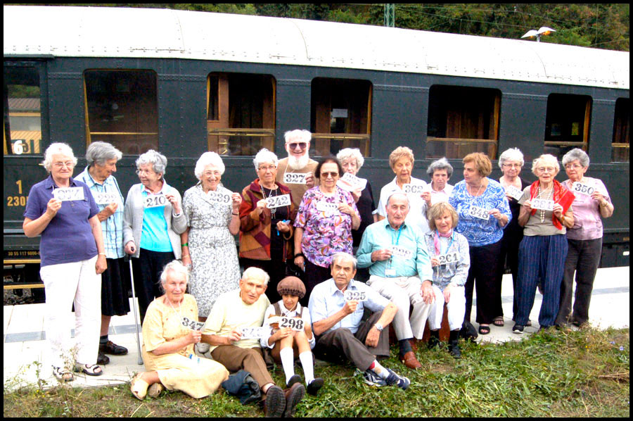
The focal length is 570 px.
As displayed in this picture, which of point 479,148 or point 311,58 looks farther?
point 479,148

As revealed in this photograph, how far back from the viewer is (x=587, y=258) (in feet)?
19.0

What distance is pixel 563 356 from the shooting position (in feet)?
16.5

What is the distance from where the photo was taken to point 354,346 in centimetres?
432

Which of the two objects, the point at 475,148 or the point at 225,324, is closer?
the point at 225,324

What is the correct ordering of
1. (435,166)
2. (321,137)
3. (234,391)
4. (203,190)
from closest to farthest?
(234,391), (203,190), (435,166), (321,137)

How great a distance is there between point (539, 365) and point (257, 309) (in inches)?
95.3

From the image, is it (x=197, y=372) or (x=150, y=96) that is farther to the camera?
(x=150, y=96)

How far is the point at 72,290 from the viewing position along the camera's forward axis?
4336mm

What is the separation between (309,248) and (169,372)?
1.59 metres

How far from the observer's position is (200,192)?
15.8 ft

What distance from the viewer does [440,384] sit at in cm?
431

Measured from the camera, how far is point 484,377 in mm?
4469

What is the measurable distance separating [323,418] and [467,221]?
2593 mm

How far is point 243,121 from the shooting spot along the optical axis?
22.3 ft

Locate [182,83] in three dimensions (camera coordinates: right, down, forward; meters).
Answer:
(-1.47, -1.39, 6.23)

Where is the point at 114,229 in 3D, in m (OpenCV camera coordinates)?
(-1.67, 0.16, 4.71)

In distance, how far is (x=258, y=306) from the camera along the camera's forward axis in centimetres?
447

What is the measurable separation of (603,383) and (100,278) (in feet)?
13.6

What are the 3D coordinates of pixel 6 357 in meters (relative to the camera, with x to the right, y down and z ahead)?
(-2.62, 1.25, 4.82)

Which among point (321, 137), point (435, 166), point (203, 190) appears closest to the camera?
point (203, 190)

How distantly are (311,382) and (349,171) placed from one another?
7.04 feet

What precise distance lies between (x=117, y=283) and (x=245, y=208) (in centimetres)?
126
